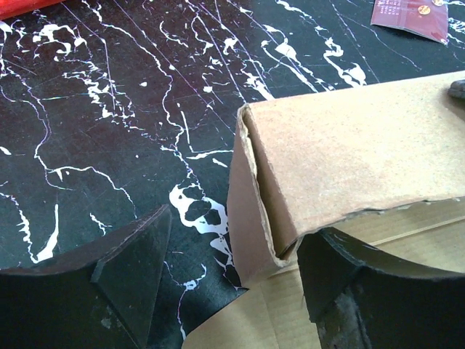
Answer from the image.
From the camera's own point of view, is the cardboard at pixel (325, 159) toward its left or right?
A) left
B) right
B) right
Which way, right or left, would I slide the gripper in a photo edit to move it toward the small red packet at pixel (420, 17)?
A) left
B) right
B) right
